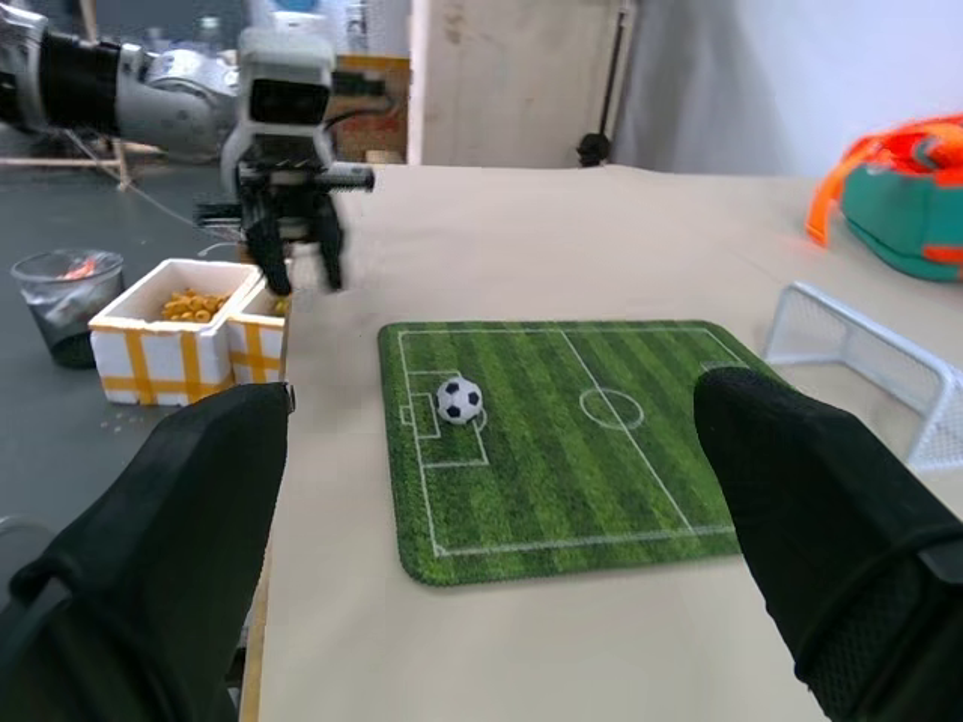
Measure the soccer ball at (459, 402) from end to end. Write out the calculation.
Physical span ≈ 2.2 cm
Endpoints: (459, 378), (459, 424)
Apparent span = 424 - 378 = 46 px
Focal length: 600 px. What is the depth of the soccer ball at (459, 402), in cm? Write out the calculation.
Depth = focal length × physical span / apparent span = 600 × 2.2 / 46 = 28.7 cm
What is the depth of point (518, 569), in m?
0.215
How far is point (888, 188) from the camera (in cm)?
56.4
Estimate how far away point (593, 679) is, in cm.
17.9
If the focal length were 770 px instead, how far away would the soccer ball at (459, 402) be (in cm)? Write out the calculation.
Depth = focal length × physical span / apparent span = 770 × 2.2 / 46 = 36.8 cm
